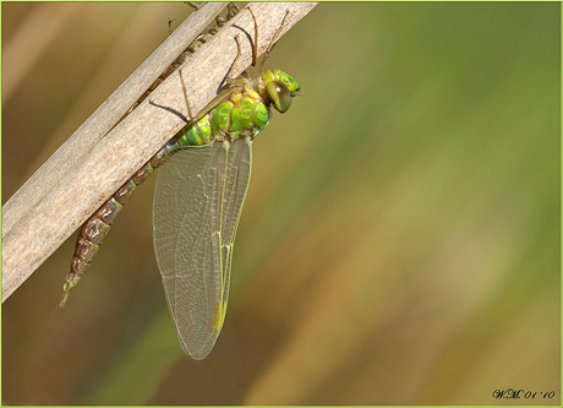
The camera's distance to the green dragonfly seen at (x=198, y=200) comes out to 7.4 centimeters.
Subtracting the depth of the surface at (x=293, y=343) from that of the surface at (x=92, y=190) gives -3.7 centimeters.
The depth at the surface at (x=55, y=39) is 8.6 centimeters.
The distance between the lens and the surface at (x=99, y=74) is 8.5 centimeters.
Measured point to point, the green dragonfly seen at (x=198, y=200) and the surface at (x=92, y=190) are 2.4 centimeters apart.
